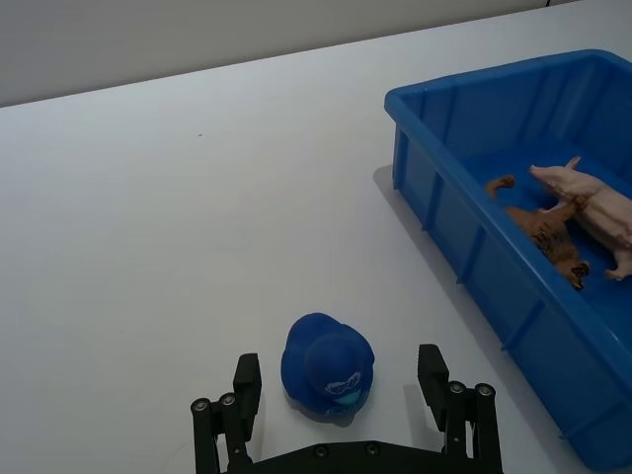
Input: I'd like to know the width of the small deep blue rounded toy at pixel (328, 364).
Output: 4.5 cm.
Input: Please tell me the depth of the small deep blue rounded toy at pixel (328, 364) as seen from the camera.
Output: 16.3 cm.
